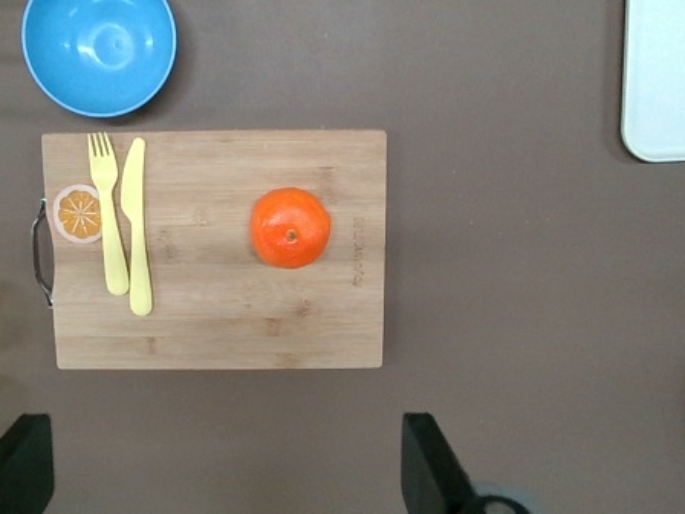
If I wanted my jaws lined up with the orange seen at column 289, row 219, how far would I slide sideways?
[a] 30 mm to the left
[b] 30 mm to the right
b
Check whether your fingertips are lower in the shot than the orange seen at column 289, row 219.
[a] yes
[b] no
a
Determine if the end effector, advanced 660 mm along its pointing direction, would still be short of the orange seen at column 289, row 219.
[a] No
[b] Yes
a
